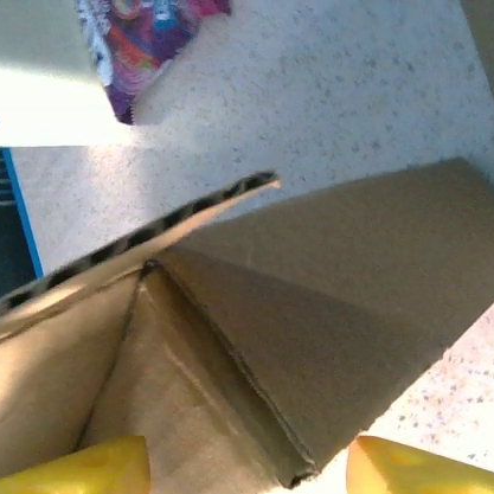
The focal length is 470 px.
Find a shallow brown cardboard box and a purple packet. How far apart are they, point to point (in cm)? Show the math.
Shallow brown cardboard box: at (248, 344), depth: about 8.5 cm
Purple packet: at (135, 36), depth: about 31.5 cm
Gap across the image: about 19.8 cm
Depth gap = 31.5 - 8.5 = 23.0 cm
Straight-line distance = sqrt(gap across the image^2 + depth gap^2) = sqrt(19.8^2 + 23.0^2) = 30.3 cm
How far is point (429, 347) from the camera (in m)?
0.107
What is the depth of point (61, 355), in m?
0.082
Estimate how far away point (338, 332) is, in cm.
9.7
